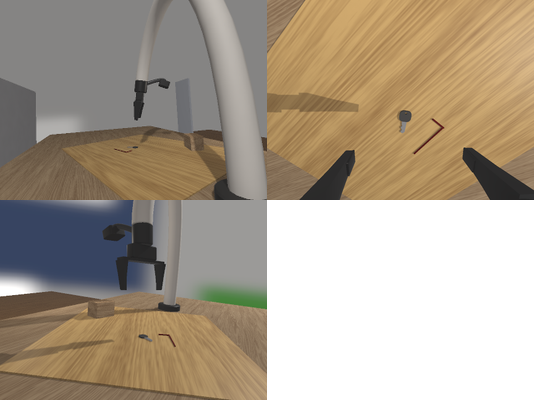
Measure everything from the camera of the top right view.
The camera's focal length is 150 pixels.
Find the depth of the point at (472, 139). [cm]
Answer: 28 cm.
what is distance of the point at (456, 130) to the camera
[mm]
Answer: 272 mm.
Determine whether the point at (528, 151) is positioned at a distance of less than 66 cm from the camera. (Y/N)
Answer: Y.
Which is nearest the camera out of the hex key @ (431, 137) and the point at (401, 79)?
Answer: The point at (401, 79).
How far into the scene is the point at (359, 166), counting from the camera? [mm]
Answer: 297 mm.
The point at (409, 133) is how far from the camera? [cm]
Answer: 27 cm.
